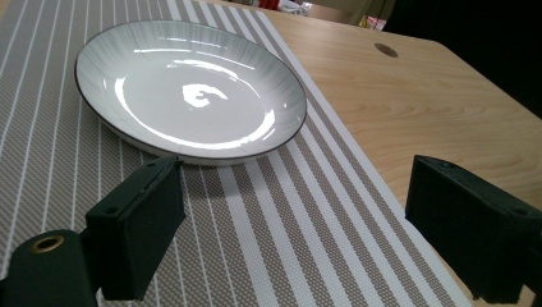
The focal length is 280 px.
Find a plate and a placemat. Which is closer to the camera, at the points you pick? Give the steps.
Plate: at (187, 88), depth: about 25.3 cm
Placemat: at (295, 236), depth: about 18.8 cm
Compare the depths: 18.8 < 25.3
Closer: placemat
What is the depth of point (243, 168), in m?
0.21
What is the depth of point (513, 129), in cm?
45.3
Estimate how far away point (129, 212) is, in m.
0.06
